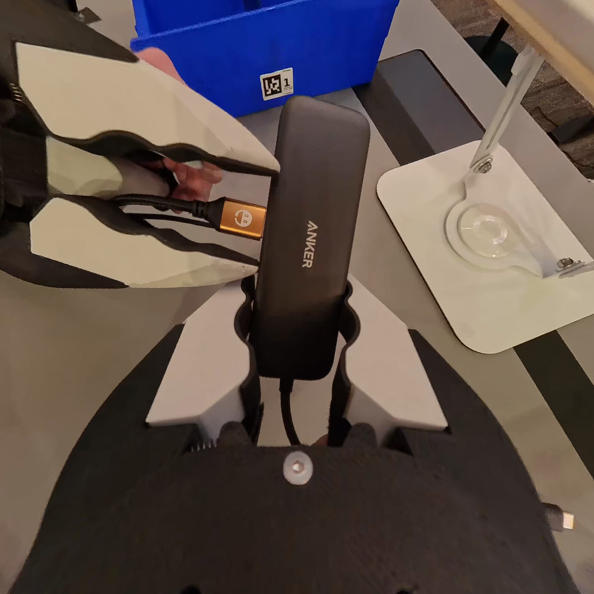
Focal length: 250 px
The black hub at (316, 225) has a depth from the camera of 107 mm.
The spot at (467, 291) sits 254 mm from the camera.
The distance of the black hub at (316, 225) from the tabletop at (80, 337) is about 292 mm.
